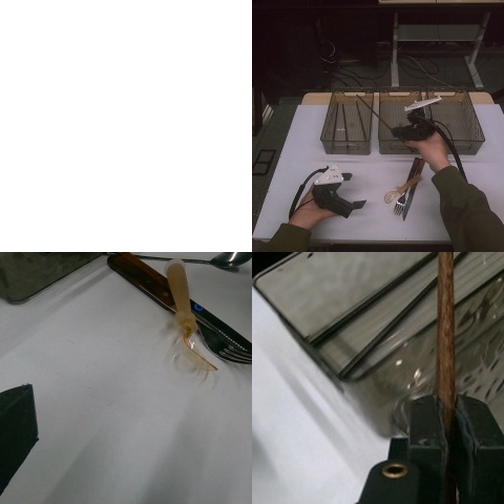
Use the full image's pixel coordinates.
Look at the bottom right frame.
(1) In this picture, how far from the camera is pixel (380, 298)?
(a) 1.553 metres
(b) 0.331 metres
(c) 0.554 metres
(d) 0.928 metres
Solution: b
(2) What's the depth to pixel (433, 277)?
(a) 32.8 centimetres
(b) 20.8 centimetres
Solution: a
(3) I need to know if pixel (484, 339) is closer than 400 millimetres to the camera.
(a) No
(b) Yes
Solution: b
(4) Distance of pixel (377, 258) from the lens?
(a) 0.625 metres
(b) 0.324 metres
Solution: b
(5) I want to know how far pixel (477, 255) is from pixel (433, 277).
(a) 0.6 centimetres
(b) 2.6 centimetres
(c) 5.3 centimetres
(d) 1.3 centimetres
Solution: c
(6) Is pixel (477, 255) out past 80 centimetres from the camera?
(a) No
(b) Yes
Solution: a
